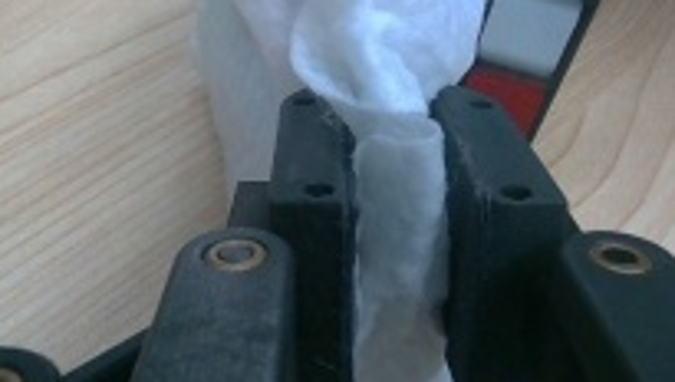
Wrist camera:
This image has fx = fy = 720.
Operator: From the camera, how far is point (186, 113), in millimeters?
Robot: 154 millimeters
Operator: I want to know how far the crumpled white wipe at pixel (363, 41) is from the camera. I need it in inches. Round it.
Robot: 3 inches
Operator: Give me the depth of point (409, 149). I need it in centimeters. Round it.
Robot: 8 centimeters
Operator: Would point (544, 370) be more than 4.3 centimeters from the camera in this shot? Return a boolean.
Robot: true
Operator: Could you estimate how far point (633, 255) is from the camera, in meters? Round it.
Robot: 0.07 meters
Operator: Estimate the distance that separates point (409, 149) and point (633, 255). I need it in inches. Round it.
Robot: 1 inch
